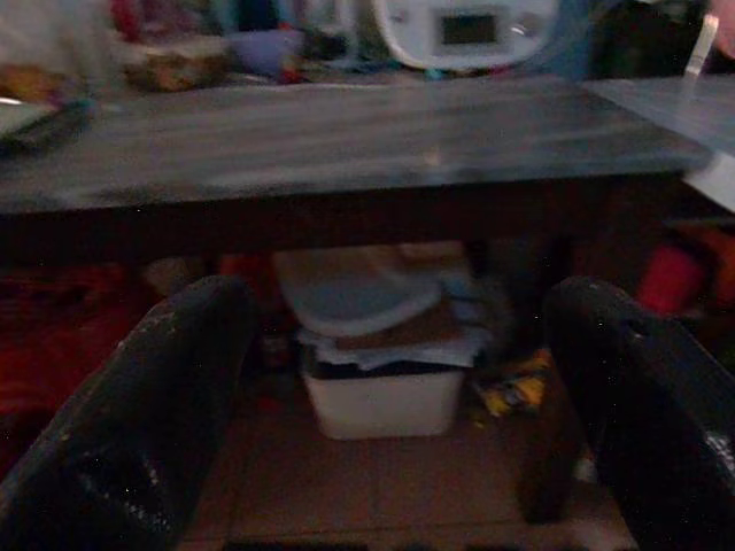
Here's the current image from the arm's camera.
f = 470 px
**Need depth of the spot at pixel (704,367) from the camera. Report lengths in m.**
about 0.064m

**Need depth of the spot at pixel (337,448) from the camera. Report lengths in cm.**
about 90.6cm

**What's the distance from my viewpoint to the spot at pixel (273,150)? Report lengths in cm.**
about 44.8cm

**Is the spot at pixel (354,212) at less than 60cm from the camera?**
yes

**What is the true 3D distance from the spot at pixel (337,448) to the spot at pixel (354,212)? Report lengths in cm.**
about 63.1cm

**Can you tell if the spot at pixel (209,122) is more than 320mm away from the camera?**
yes

